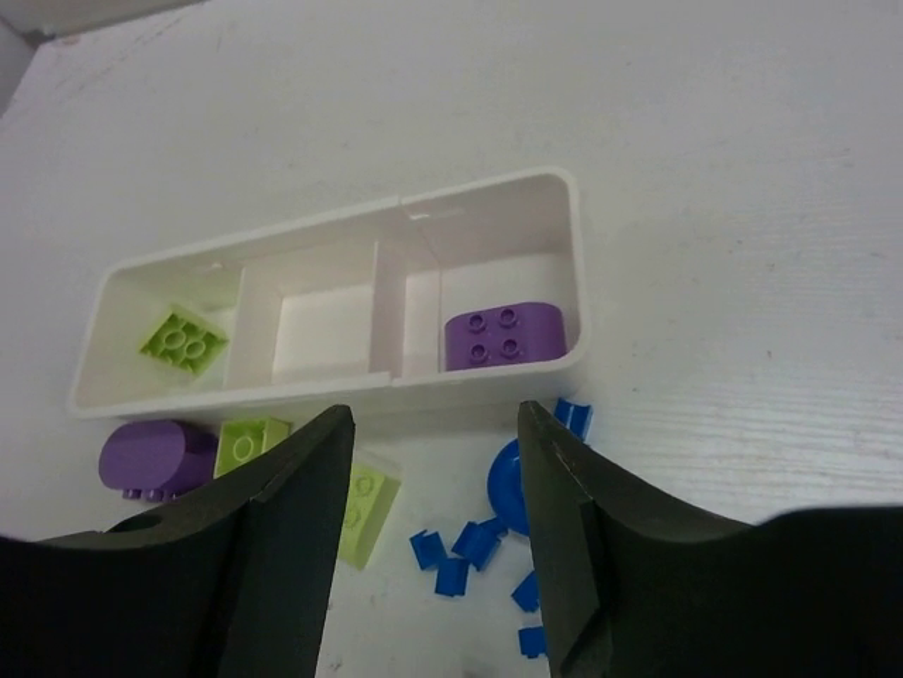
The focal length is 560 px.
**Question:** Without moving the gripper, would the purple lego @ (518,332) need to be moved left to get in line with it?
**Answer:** Yes

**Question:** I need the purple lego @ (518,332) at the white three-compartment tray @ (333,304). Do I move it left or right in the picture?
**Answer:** Left

